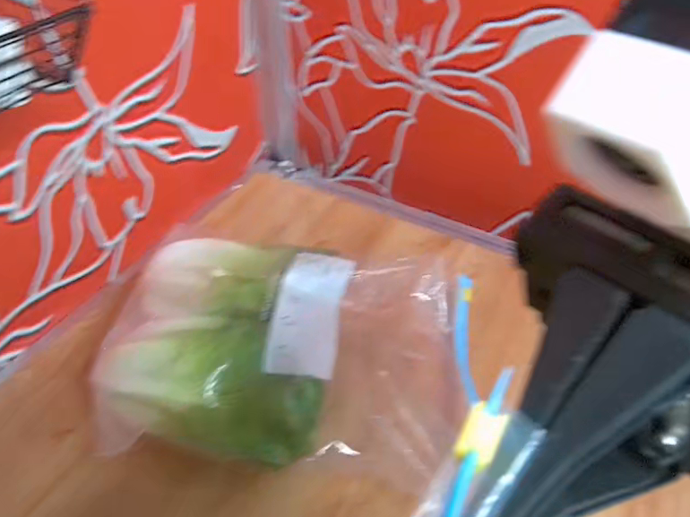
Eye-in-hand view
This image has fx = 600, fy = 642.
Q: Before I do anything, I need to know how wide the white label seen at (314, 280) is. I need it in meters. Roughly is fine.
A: Close to 0.05 m.
